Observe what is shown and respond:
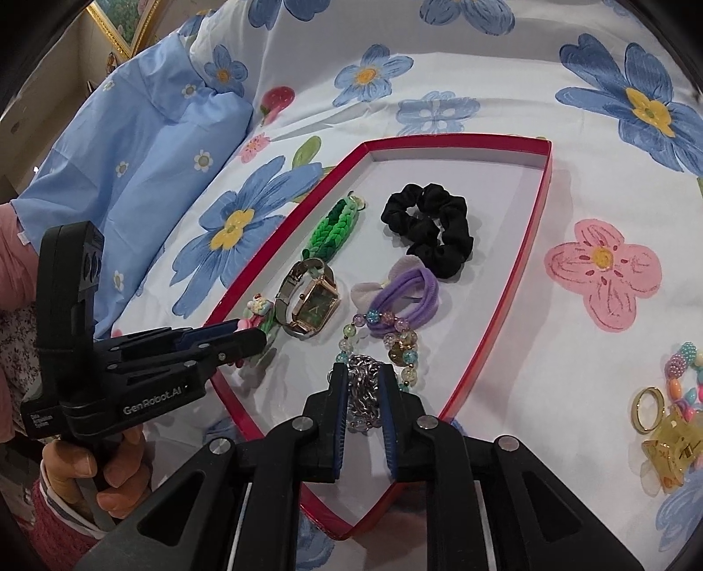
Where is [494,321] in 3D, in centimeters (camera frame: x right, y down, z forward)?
(5.9, 0.9, 10.6)

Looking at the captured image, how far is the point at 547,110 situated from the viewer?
0.584 ft

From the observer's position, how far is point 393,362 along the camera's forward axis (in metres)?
0.145

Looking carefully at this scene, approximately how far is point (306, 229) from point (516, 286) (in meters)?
0.195

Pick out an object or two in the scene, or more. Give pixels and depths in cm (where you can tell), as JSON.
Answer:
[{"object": "beaded bracelet", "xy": [396, 338]}, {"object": "green braided band", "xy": [334, 229]}, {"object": "red-rimmed white tray", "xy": [538, 207], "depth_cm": 13.0}, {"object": "black scrunchie", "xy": [429, 229], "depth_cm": 16.0}, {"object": "gold ring", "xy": [648, 409]}, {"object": "gold watch", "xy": [314, 303], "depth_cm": 18.1}]

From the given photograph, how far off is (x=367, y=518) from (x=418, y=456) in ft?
0.157

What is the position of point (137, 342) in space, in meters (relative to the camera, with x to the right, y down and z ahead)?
(-0.156, 0.029, 0.144)

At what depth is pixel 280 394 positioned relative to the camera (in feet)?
0.560

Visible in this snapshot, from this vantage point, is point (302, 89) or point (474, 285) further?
point (302, 89)

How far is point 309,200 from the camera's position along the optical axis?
0.259 m

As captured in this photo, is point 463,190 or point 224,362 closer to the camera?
point 224,362

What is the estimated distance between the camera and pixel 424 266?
155 mm

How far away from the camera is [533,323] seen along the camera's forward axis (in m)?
0.120

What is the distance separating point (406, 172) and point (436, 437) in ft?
0.789

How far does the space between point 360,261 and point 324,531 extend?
17.8 centimetres

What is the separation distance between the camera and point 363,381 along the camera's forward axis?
0.129 meters

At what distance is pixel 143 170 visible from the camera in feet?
1.406
